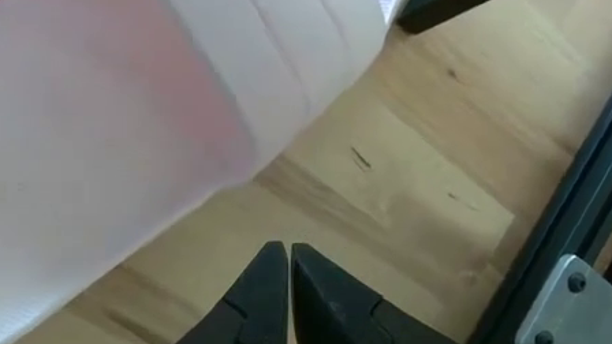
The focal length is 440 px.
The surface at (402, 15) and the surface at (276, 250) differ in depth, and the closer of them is the surface at (276, 250).
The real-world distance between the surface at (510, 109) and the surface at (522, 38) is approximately 35 millimetres.
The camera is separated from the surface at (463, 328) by 224 millimetres.
